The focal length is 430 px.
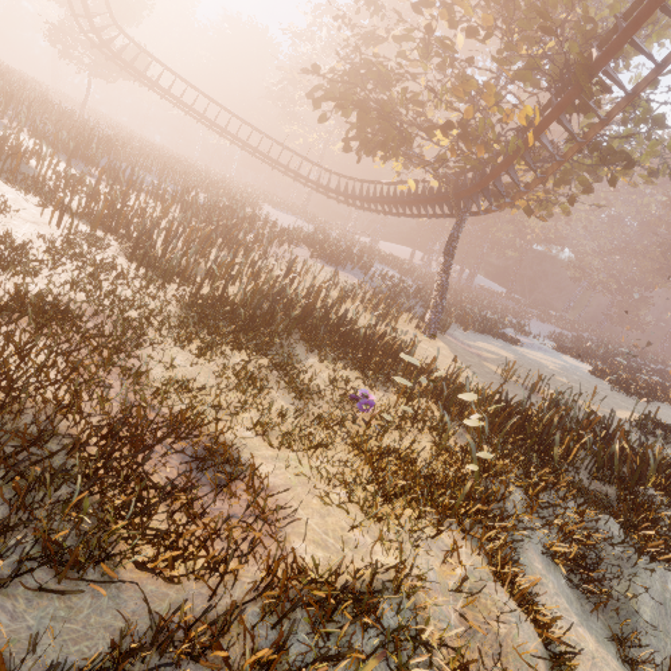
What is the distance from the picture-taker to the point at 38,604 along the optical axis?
10.7 ft

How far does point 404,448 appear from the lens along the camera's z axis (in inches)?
375

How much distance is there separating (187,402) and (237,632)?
13.0 feet

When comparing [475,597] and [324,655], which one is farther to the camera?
[475,597]

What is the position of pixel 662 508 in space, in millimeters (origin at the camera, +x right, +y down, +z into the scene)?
(7169, 3795, 9965)

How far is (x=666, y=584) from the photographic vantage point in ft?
26.3

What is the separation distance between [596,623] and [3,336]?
10094 millimetres

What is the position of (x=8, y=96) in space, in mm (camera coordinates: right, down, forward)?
(-15806, -11580, 19672)

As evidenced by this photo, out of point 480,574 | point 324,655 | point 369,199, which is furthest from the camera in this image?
point 369,199

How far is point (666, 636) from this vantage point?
24.8ft

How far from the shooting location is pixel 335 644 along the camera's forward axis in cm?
415

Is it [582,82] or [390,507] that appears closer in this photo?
[390,507]

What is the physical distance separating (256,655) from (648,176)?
24.8m

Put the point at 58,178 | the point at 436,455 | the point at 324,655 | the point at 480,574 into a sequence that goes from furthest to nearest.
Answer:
the point at 58,178 > the point at 436,455 > the point at 480,574 > the point at 324,655

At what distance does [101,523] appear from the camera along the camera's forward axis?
4.03 m

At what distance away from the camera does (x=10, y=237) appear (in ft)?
28.8

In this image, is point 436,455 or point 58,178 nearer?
point 436,455

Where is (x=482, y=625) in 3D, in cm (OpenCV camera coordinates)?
(172, 343, 531)

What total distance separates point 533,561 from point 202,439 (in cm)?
570

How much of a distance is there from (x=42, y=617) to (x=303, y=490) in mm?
3517

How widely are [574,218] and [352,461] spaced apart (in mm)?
72728

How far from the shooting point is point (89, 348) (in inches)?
266

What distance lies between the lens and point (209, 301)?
10956mm
